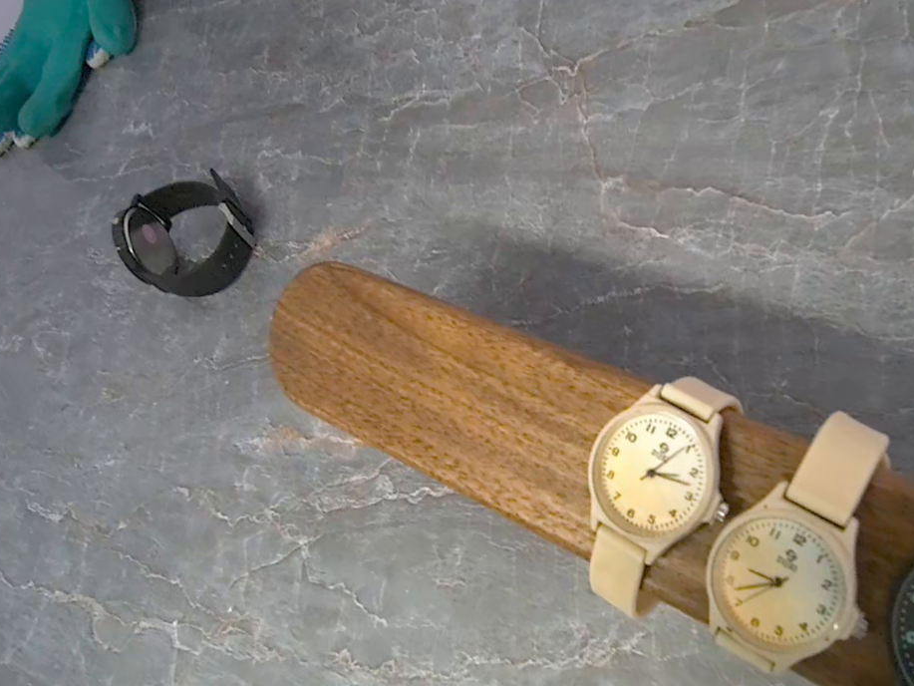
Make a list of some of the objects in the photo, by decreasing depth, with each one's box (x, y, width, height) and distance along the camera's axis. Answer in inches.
black wristwatch: [113, 170, 142, 127]; 14.4 in
beige wristwatch: [589, 378, 151, 239]; 6.4 in
beige wristwatch: [706, 413, 182, 258]; 5.8 in

